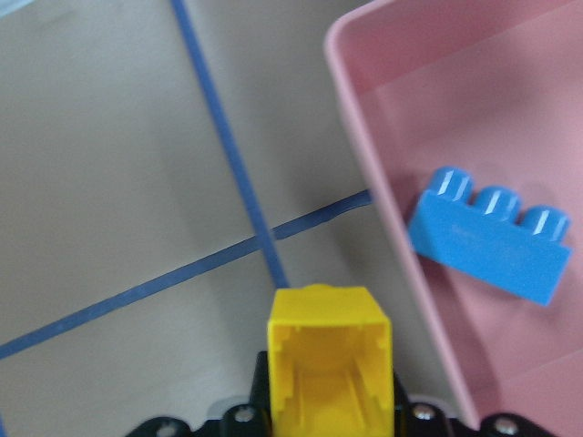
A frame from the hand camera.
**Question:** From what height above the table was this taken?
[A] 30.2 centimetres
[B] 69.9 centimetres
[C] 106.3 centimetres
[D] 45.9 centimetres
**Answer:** A

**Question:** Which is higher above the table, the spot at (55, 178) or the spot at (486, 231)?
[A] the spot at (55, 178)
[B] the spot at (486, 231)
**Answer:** B

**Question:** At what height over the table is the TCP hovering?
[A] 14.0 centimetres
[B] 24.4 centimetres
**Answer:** A

